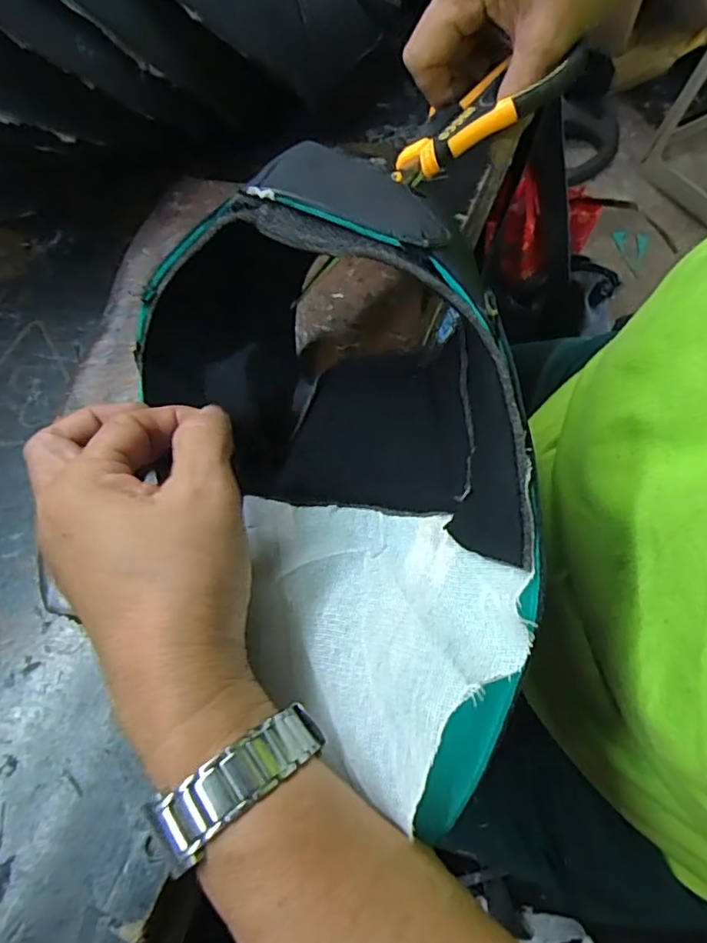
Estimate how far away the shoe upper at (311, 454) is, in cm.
20.3
